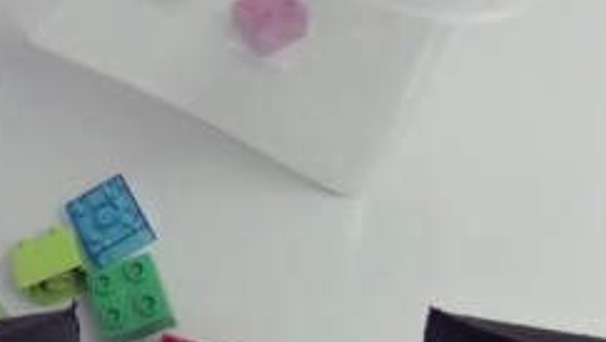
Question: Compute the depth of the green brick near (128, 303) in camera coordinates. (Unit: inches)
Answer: Measured from the camera, the green brick near (128, 303) is 9.3in away.

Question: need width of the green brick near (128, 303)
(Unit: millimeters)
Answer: The true width of the green brick near (128, 303) is 31mm.

